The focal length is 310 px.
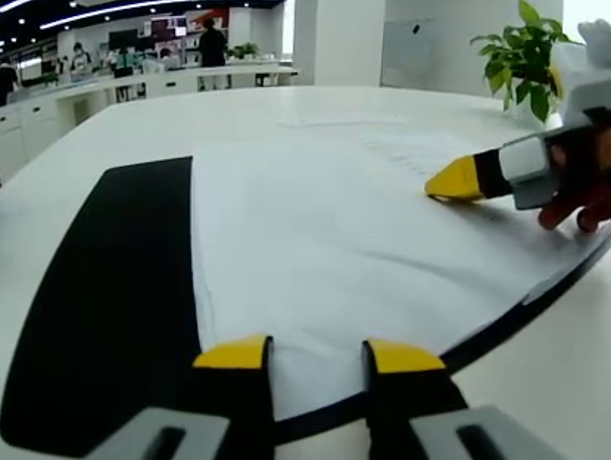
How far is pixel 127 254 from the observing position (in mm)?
178

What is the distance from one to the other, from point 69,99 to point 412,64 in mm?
3418

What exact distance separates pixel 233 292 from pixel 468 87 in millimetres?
3036

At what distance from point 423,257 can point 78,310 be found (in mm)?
198

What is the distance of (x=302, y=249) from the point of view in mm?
184

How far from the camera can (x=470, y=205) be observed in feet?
0.716

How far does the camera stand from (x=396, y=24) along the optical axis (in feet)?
9.497

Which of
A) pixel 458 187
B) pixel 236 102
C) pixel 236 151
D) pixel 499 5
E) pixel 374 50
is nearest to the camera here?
pixel 458 187

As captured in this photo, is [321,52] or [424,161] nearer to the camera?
[424,161]

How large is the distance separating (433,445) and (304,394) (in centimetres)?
6.6

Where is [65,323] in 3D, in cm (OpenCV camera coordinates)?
(-12.8, 5.4, 12.3)

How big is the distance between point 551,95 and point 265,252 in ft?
2.828

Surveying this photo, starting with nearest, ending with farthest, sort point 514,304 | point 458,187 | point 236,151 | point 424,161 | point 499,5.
point 514,304, point 458,187, point 424,161, point 236,151, point 499,5

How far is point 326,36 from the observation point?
238.7 cm

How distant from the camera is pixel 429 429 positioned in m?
0.054

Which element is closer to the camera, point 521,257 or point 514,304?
point 514,304

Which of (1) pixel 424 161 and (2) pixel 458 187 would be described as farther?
(1) pixel 424 161

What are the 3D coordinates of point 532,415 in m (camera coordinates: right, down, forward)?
(0.092, 0.081, 0.085)

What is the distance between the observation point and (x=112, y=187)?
0.264 meters

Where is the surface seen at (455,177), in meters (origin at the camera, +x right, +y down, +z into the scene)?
(0.104, -0.035, 0.195)

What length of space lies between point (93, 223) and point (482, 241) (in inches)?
11.35

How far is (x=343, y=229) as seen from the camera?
20.1cm

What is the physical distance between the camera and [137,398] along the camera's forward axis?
98 mm
